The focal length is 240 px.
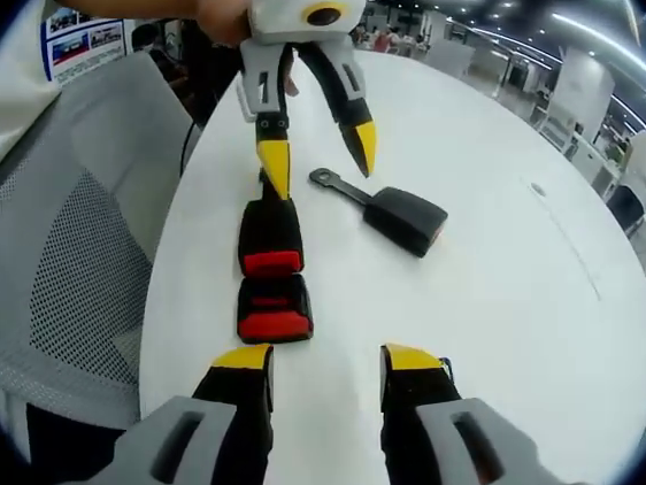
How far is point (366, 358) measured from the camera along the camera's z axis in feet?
0.533

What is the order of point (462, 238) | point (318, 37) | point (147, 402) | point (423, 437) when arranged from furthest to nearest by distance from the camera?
point (462, 238), point (318, 37), point (147, 402), point (423, 437)

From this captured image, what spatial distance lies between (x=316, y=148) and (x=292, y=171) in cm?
7.1

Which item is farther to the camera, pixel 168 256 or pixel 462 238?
pixel 462 238

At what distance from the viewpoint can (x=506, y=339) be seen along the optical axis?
0.561 ft

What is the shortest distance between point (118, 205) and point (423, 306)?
44.8 cm

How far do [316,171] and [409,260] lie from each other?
15.1cm

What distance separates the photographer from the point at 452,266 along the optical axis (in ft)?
0.733

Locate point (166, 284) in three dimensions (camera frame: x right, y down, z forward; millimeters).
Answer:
(-140, 37, 183)

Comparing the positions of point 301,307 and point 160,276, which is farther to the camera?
point 160,276

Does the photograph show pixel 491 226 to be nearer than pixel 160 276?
No

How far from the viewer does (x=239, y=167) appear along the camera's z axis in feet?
0.987

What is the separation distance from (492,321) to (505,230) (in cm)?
15.7

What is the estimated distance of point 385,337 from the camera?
0.174 meters

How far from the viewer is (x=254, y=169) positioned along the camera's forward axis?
0.300 meters

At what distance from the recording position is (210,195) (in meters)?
0.262

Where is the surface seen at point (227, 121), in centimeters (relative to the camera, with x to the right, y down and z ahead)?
(-18.2, -23.3, 40.1)

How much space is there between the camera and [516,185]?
358 millimetres

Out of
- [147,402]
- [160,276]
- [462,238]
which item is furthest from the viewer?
[462,238]

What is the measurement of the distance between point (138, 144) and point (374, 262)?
1.317 ft

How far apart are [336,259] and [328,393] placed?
4.54 inches

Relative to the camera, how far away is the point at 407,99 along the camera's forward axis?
0.549 metres

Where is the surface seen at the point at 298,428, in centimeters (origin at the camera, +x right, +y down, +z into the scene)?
(-1.6, 12.2, 12.6)
